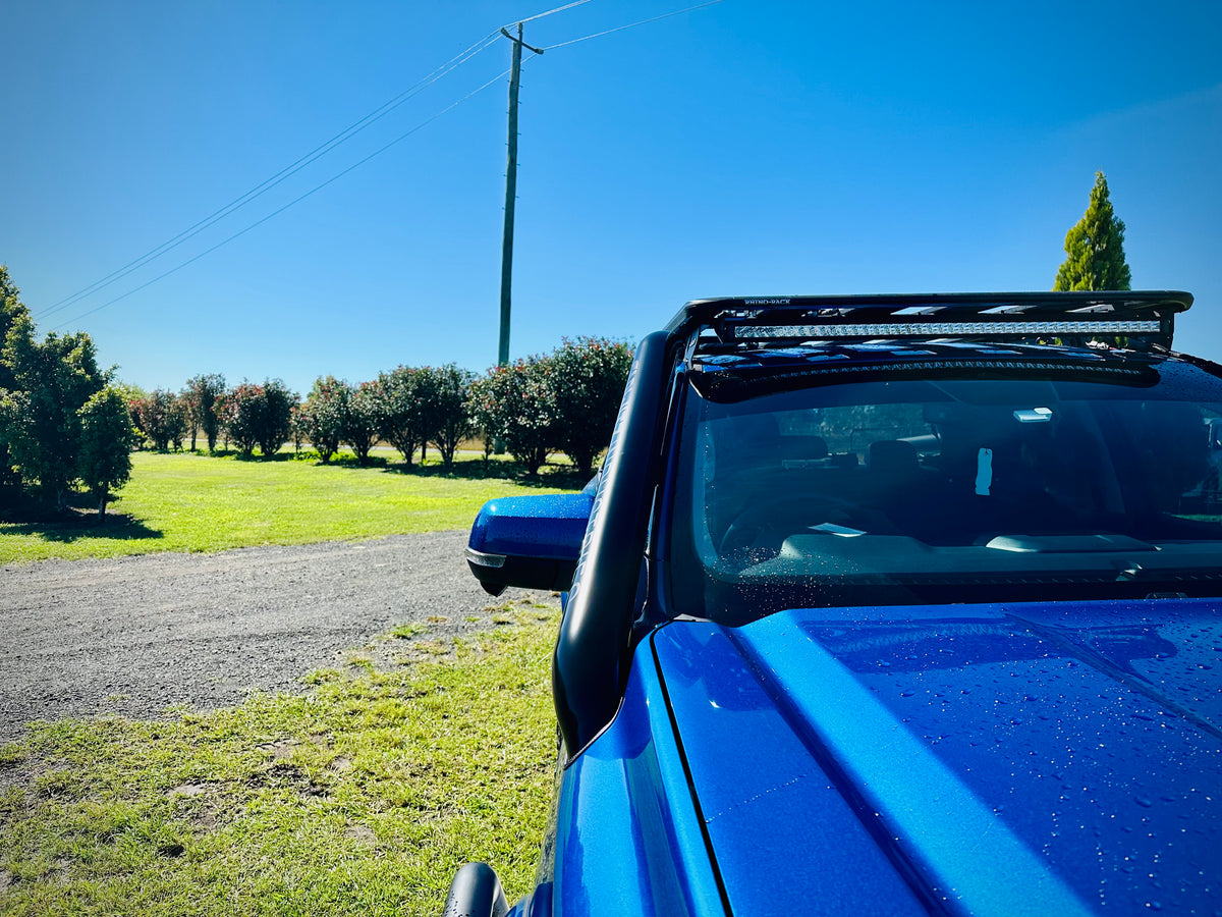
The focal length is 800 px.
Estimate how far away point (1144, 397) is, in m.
1.889
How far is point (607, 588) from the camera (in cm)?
122.7
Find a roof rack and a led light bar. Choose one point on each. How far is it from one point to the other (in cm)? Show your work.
Roof rack: pixel (941, 319), depth: about 179.8 cm
Led light bar: pixel (941, 328), depth: about 181.3 cm
Gap across the image: about 1.8 cm
Depth gap = 181.3 - 179.8 = 1.5 cm
Straight-line distance = sqrt(gap across the image^2 + depth gap^2) = sqrt(1.8^2 + 1.5^2) = 2.3 cm
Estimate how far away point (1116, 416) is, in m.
1.959
